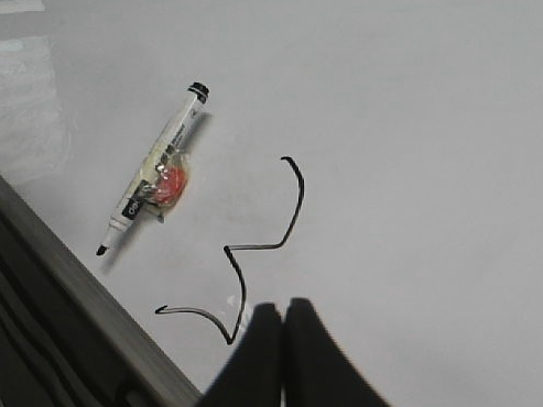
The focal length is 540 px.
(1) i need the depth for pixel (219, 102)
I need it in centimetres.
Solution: 40.2 centimetres.
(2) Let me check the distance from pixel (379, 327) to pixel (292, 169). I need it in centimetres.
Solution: About 11.7 centimetres.
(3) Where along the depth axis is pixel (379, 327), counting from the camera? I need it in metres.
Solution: That's 0.265 metres.
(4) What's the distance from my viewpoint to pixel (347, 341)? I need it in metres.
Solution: 0.269 metres, roughly.
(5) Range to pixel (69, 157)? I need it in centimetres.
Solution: I'd say 46.4 centimetres.
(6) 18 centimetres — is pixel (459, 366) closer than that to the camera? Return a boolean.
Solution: False
